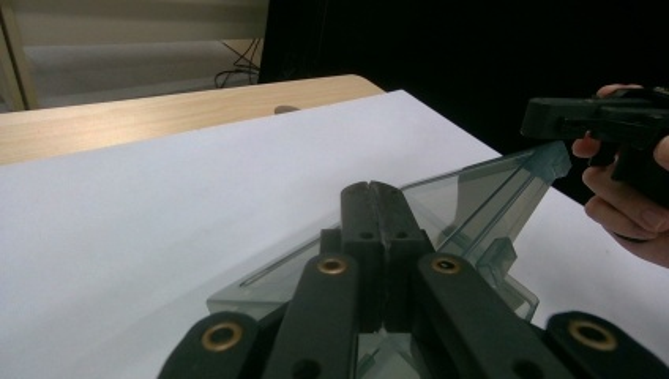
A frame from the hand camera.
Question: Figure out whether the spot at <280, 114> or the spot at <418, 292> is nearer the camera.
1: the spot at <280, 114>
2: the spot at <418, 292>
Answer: 2

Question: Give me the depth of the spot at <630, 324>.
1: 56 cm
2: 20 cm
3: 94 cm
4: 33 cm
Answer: 4

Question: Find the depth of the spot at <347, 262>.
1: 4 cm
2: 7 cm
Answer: 2

